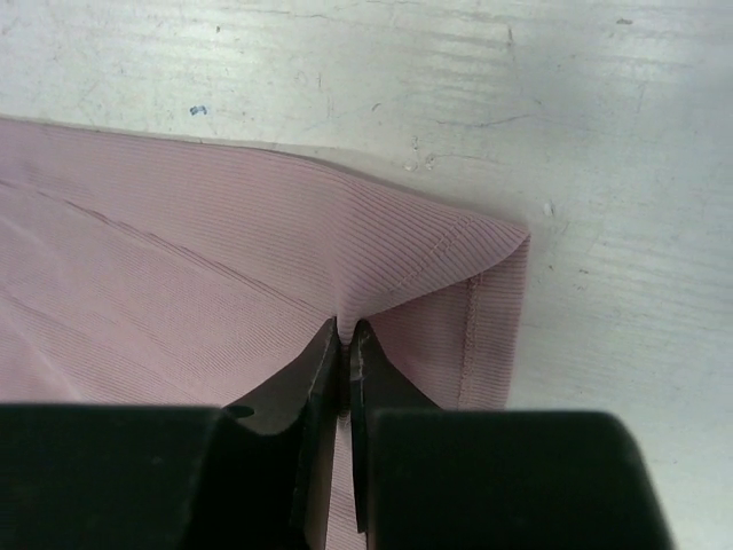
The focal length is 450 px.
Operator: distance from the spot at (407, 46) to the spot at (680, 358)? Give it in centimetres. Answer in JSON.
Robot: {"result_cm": 12.1}
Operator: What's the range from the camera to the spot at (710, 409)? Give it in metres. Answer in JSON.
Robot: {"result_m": 0.134}
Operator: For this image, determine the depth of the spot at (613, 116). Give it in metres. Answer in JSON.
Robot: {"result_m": 0.114}
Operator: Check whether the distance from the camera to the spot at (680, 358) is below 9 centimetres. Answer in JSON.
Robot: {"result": false}
